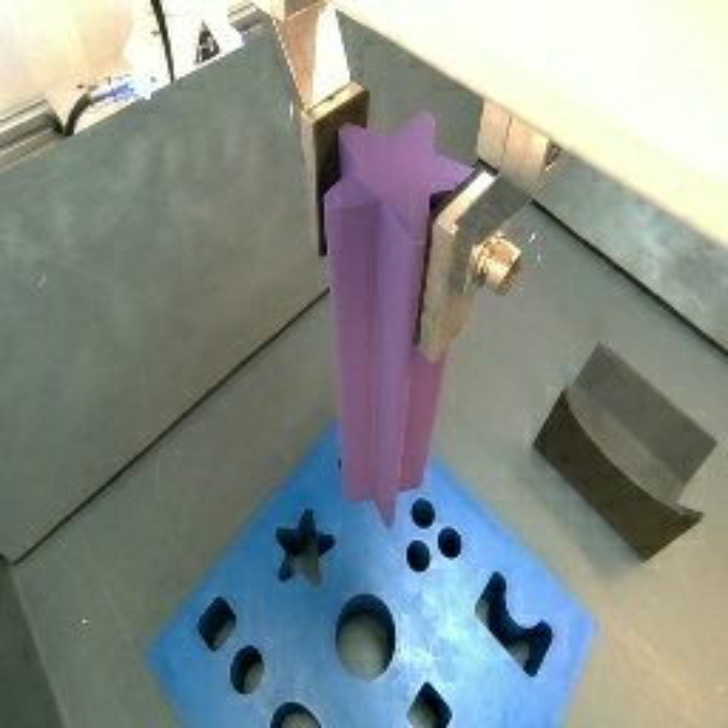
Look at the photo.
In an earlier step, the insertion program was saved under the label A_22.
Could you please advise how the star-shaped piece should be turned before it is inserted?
Line its points up with the matching hole
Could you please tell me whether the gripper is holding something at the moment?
Yes, the gripper is holding something between its jaws.
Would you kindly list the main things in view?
Purple star-shaped piece, blue board with holes, dark grey curved block, gripper jaws, grey panels
Give me the depth of the blue board at (271, 672). In inches, please. Digits only.
11.8
Need to know if the spot at (720, 322) is further from the camera than the spot at (183, 590). True or false?
true
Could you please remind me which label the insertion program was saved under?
A_22
